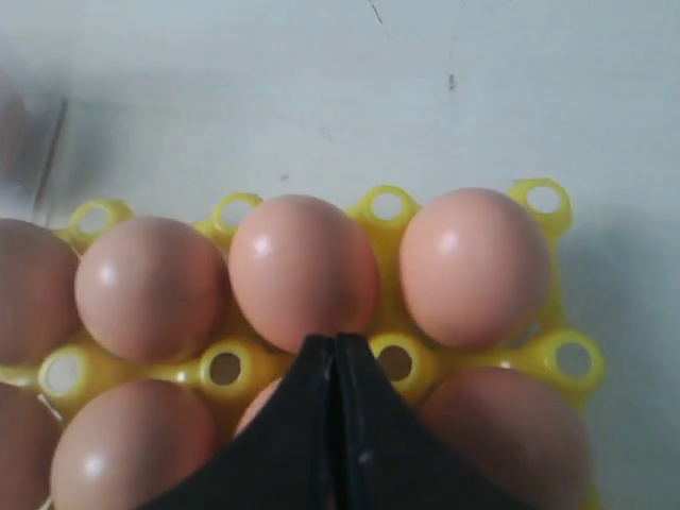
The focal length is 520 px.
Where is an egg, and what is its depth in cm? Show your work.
Position in the image: (303, 265)
Edges: (233, 292), (371, 246)
Apparent size = √((371 - 233)² + (292 - 246)²) = 145 px
Physical size ≈ 3.9 cm
Distance from the camera = focal length · physical size / apparent size = 520 · 3.9 / 145 = 14.0 cm
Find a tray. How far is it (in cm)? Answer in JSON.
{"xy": [175, 370], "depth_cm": 15.0}
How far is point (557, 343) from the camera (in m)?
0.146
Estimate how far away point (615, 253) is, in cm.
19.8
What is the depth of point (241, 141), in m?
0.228
